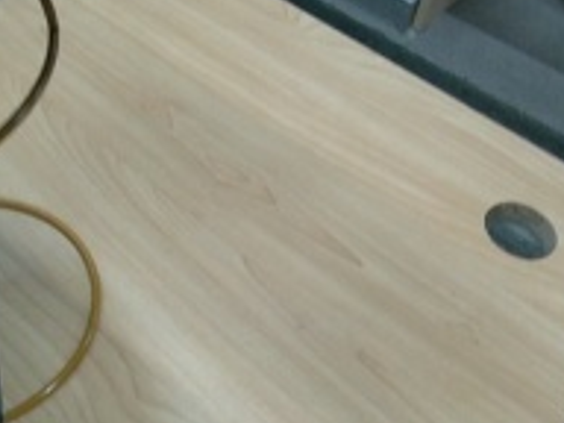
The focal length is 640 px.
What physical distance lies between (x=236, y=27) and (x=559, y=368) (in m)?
0.36

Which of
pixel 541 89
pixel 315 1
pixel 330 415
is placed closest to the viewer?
pixel 330 415

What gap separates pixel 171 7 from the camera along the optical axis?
21.93 inches

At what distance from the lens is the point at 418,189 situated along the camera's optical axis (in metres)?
0.46

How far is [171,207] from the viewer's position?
420mm

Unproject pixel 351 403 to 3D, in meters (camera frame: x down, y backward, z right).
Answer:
(0.107, -0.350, 0.038)

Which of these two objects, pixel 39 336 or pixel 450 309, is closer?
pixel 39 336

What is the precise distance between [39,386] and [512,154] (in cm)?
37.2

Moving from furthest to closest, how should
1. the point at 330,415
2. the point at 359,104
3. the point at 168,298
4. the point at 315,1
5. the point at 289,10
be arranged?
1. the point at 315,1
2. the point at 289,10
3. the point at 359,104
4. the point at 168,298
5. the point at 330,415

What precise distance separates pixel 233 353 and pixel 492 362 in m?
0.15

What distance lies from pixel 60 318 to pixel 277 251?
140 millimetres

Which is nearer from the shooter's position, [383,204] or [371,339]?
[371,339]

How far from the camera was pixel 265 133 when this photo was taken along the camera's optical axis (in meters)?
0.47

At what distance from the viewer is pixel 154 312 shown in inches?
14.49

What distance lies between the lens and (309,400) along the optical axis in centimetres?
34.7

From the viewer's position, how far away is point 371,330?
0.38 meters

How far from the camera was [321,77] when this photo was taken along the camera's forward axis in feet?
1.72

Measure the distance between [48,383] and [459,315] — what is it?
246 mm

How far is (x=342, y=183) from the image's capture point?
0.45 m

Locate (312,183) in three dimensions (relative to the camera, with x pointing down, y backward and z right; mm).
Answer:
(-19, -450, 20)

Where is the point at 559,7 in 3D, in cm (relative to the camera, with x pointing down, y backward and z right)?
(-53.3, -177.9, 72.5)

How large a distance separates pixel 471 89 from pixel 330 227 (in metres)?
1.19

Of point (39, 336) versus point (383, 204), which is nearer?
point (39, 336)
